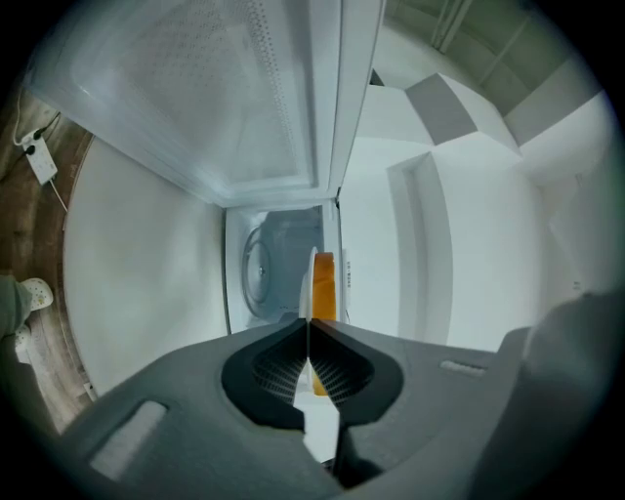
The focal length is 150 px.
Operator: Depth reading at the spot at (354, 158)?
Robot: 0.570 m
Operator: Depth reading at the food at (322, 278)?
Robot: 0.128 m
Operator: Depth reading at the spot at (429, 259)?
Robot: 0.578 m
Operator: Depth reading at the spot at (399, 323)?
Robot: 0.582 m
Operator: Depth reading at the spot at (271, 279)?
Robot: 0.519 m
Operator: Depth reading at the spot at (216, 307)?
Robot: 0.270 m
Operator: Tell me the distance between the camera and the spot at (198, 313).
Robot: 0.222 m
